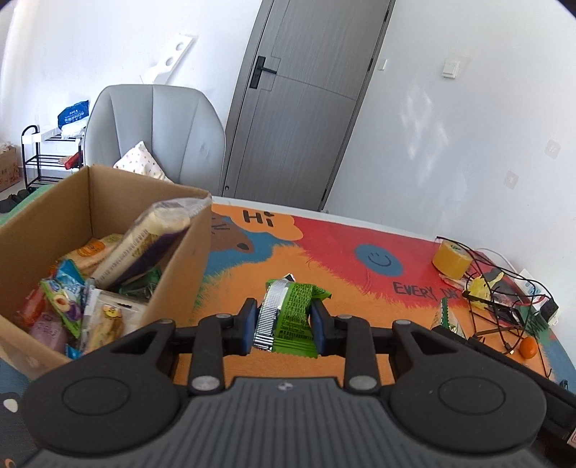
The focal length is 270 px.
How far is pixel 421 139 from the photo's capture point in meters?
1.08

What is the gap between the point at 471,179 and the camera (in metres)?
0.80

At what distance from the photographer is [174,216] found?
17.4cm

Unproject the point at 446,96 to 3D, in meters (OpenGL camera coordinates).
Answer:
(0.727, 0.648, -0.905)

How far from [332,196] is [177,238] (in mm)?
1876

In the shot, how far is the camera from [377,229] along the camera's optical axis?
546mm

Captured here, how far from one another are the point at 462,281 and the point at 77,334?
596 millimetres

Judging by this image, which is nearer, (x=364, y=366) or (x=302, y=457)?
(x=302, y=457)

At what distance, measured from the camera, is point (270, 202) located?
203.1 centimetres

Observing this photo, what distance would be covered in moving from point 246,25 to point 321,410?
73.50 inches

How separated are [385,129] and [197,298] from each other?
4.882 ft

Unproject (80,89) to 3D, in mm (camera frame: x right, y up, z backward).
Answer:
(-1425, 1063, -1235)

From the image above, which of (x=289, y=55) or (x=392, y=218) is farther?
(x=289, y=55)

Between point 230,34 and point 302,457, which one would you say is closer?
point 302,457

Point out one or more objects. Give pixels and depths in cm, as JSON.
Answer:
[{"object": "cardboard box", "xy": [179, 259], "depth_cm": 16.9}, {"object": "grey door", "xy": [306, 107], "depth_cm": 165.6}, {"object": "long cracker pack", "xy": [143, 241], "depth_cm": 16.7}, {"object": "grey chair", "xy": [155, 133], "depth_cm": 72.6}]

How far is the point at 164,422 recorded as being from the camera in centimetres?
4.4

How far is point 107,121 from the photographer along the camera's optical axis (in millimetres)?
573

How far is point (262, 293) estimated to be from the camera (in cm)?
30.2
